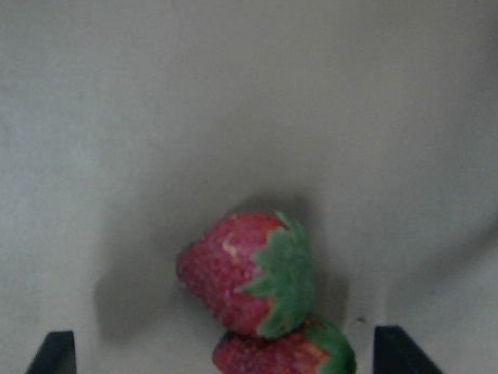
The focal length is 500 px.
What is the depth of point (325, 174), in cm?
14.2
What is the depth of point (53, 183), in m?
0.14
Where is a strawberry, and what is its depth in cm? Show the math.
Location: (250, 270)
Edge pixels: (213, 226), (304, 317)
Size in pixels = √((304 − 213)² + (317 − 226)²) = 129 px
Actual size ≈ 3.3 cm
Distance from the camera = focal length × actual size / size in pixels = 500 × 3.3 / 129 = 12.8 cm
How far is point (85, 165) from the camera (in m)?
0.14
